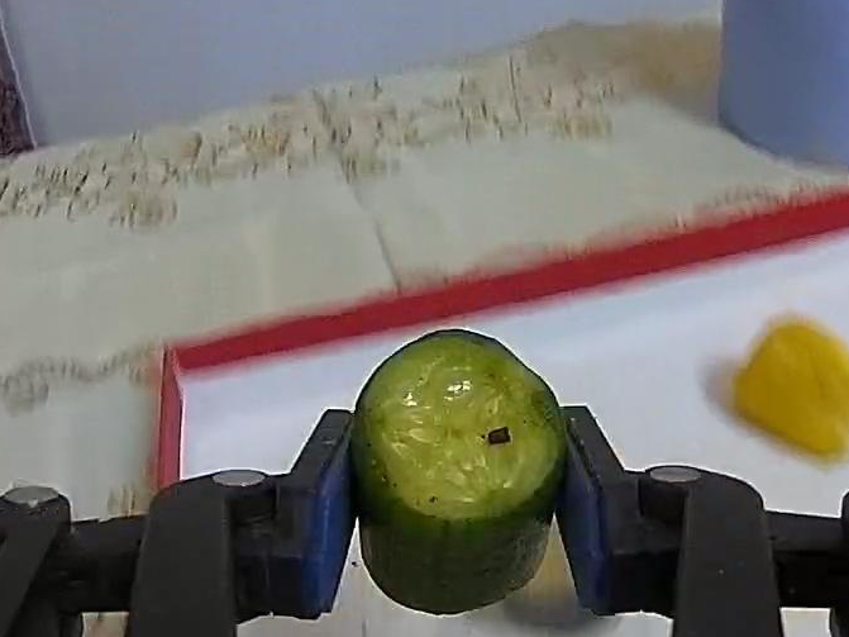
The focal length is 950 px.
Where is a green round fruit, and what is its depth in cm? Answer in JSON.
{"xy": [459, 440], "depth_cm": 13.6}
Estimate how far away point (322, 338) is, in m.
0.328
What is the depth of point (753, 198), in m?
0.441
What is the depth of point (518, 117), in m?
0.545
